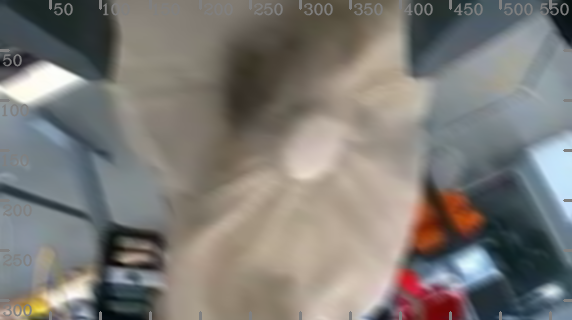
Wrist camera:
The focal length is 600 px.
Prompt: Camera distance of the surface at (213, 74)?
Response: From the viewpoint of this photo, the surface at (213, 74) is 0.5 ft away.

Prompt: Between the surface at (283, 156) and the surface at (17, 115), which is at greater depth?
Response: Comparing the surface at (17, 115) and the surface at (283, 156), the more distant object is the surface at (17, 115).

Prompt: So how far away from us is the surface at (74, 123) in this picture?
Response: The estimated depth of the surface at (74, 123) from the camera is 9.1 ft.

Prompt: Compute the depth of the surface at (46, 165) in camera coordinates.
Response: Seen from the camera, the surface at (46, 165) lies at a depth of 10.0 ft.

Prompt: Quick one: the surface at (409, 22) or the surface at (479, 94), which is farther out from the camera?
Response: Comparing how far the surface at (479, 94) and the surface at (409, 22) are from the camera, the farther is the surface at (479, 94).

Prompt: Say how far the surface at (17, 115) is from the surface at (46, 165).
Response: From the surface at (17, 115) to the surface at (46, 165) it is 1.8 ft.

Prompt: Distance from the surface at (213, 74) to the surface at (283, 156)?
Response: The segment joining the surface at (283, 156) and the surface at (213, 74) has a length of 0.1 ft.

